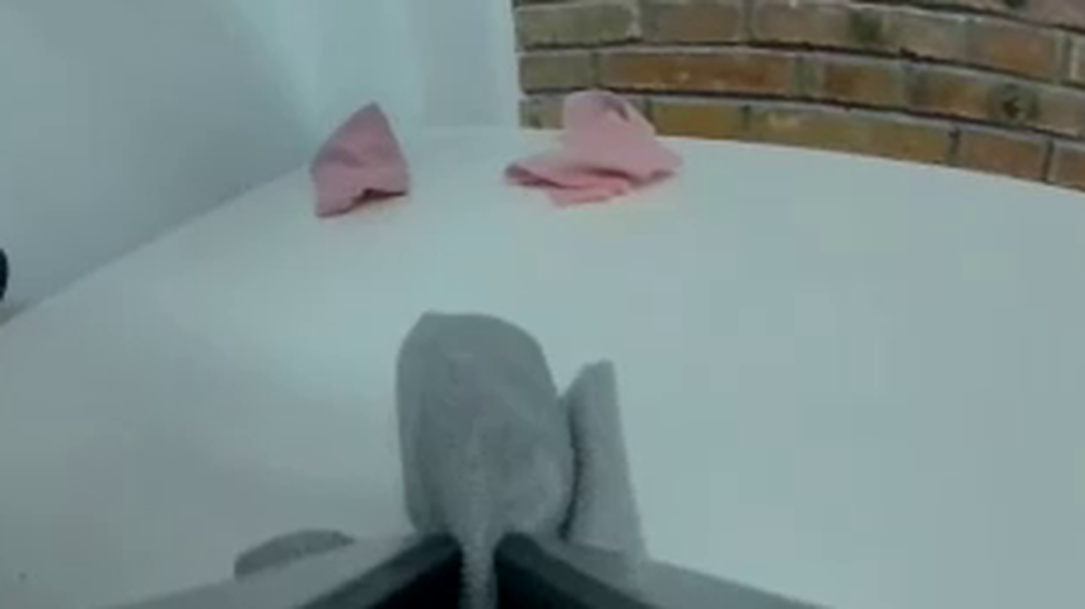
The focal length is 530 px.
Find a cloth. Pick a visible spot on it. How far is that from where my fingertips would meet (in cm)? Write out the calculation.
Where the fingertips would meet: pixel (448, 525), depth ≈ 10.7 cm
Cloth: pixel (362, 166), depth ≈ 37.5 cm
Forward = object depth - fingertip depth = 37.5 - 10.7 = 26.8 cm
Right of the fingertips ≈ -8.0 cm
Down from the fingertips ≈ -13.4 cm
Total distance = √(forward² + right² + down²) = √(26.8² + (-8.0)² + (-13.4)²) = 31.0 cm
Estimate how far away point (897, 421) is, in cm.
14.4
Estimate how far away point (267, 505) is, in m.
0.15
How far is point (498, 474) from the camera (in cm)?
11.2
